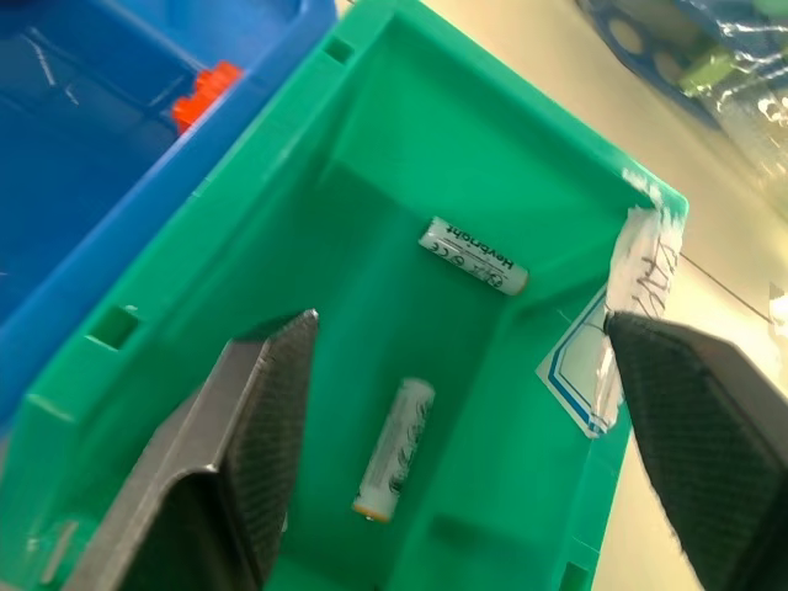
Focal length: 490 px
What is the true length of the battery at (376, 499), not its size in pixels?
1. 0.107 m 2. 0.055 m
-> 2. 0.055 m
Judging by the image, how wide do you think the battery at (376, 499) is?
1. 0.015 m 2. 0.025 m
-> 1. 0.015 m
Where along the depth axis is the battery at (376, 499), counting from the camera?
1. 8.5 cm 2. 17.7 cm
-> 2. 17.7 cm
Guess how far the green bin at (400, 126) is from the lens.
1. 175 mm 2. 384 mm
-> 1. 175 mm
